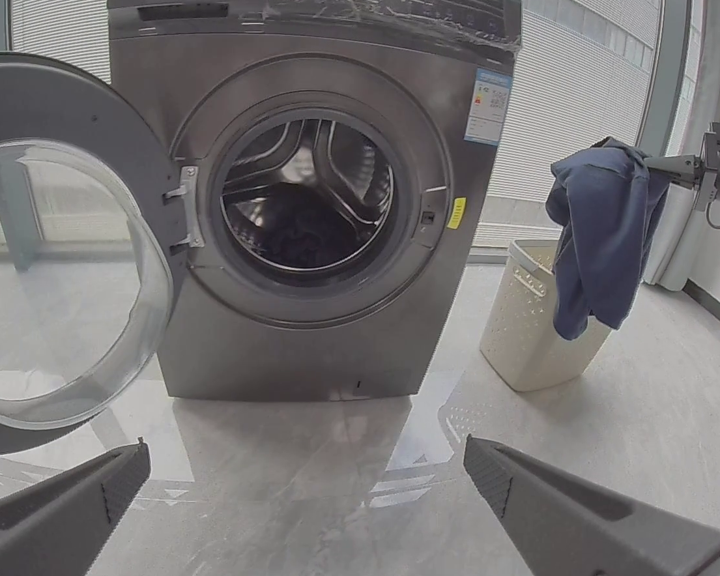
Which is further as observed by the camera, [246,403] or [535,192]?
[535,192]

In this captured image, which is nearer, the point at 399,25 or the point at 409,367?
the point at 399,25

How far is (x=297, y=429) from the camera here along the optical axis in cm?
69.6

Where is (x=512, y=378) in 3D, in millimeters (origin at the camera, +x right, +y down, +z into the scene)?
(421, 245, 894)

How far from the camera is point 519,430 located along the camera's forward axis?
790 mm

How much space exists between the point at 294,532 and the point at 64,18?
1611mm

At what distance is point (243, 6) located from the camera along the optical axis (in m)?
0.320

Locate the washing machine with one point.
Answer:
(312, 167)

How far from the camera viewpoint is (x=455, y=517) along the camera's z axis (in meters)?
0.586

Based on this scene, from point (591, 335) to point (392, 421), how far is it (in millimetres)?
594

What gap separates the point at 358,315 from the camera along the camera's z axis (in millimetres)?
638

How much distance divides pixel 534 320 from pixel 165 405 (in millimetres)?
893

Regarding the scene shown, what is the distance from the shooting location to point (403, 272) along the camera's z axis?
60.9 centimetres

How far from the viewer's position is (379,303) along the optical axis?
63.5 cm

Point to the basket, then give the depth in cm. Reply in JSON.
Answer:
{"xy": [533, 316], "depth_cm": 80.8}

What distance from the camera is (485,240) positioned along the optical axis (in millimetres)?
1620

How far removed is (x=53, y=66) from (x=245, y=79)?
239mm

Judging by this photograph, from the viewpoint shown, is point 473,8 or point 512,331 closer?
point 473,8

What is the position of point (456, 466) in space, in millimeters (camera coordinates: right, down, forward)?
(217, 382, 683)
